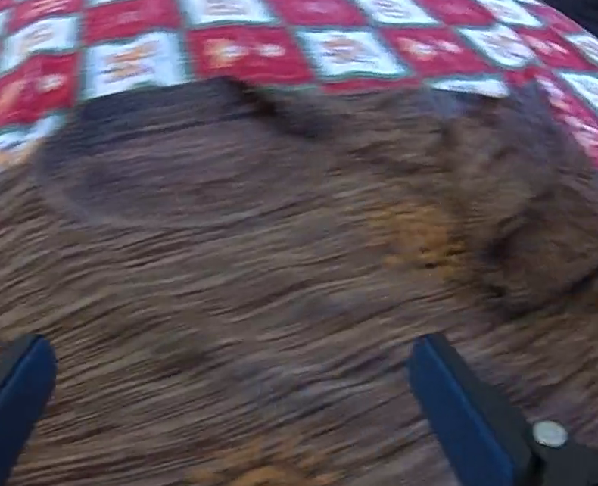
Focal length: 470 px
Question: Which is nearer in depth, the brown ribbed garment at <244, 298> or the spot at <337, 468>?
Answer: the spot at <337, 468>

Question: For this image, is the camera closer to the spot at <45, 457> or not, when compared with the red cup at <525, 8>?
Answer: no red cup in this image

